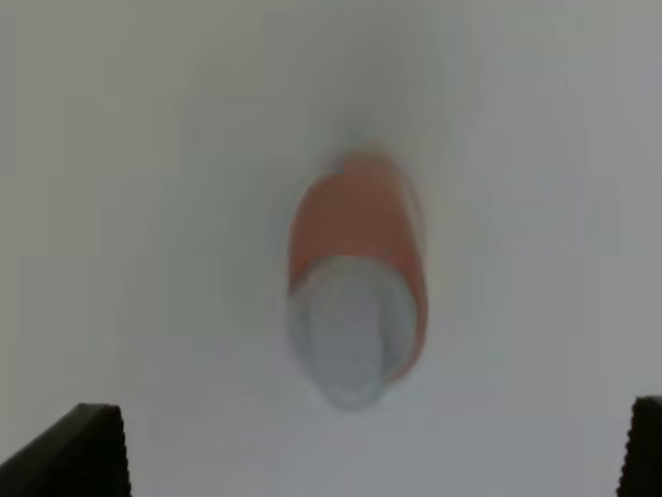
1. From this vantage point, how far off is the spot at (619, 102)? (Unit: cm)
23.1 centimeters
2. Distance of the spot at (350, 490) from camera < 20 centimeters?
nope
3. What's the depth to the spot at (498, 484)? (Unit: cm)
25.6 centimeters
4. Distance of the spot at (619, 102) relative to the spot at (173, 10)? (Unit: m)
0.143 meters
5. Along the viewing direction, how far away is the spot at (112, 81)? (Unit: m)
0.257 meters
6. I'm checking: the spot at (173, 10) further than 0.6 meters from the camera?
nope
